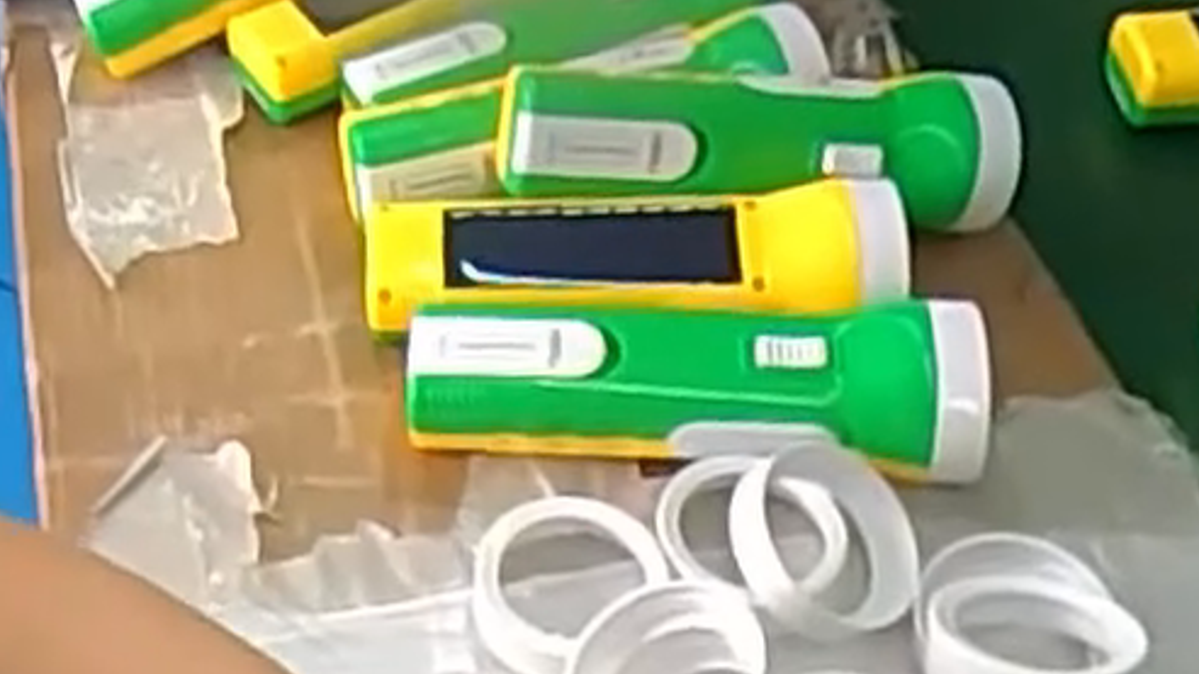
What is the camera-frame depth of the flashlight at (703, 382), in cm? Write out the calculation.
Edge pixels: (404, 393), (991, 393)
True span across the line of sight ≈ 17.5 cm
Span in pixels = 991 - 404 = 587 px
Focal length ≈ 1830 px
Distance from the camera = focal length · true span / span in pixels = 1830 · 17.5 / 587 = 54.6 cm
